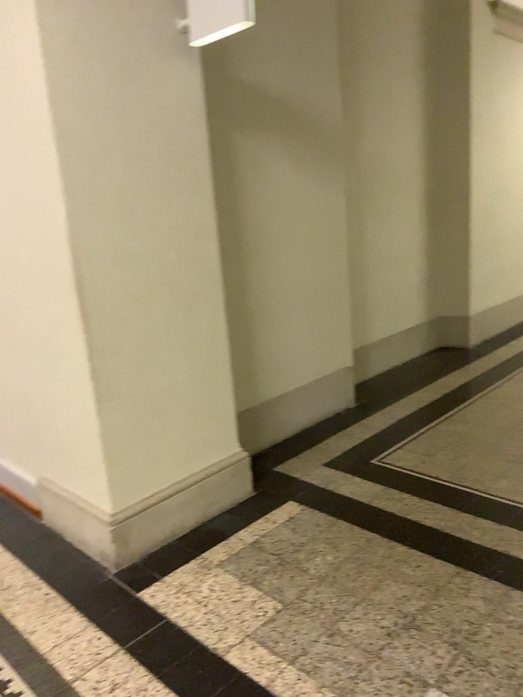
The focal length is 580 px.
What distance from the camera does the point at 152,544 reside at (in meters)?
2.64

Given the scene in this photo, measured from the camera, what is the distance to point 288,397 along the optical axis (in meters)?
3.77

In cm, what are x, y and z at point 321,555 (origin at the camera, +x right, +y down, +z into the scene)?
(25, 90, 250)

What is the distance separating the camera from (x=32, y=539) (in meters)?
2.81

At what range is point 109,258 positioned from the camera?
2.37 metres

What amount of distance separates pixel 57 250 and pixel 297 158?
1829mm

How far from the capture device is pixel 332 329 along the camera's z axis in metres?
4.01

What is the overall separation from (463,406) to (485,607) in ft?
7.08

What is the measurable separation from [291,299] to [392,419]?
42.1 inches

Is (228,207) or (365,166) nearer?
(228,207)

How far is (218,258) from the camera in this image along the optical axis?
2934 mm

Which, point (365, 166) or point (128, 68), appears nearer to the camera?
point (128, 68)

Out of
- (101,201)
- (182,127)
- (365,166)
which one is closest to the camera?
(101,201)

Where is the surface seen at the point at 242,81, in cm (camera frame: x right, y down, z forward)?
(-11, -146, 320)

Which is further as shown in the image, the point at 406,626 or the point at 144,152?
the point at 144,152

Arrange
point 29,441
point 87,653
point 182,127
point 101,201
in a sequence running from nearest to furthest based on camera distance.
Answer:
point 87,653
point 101,201
point 182,127
point 29,441

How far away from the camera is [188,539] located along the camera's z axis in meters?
2.69

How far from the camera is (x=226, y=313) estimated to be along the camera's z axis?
332cm

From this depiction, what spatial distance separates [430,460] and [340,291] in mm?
1311

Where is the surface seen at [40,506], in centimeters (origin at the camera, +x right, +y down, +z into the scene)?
(-116, 84, 303)

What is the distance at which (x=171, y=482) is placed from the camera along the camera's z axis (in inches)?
107

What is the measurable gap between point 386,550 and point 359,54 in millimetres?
3561

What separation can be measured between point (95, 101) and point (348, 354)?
260 cm
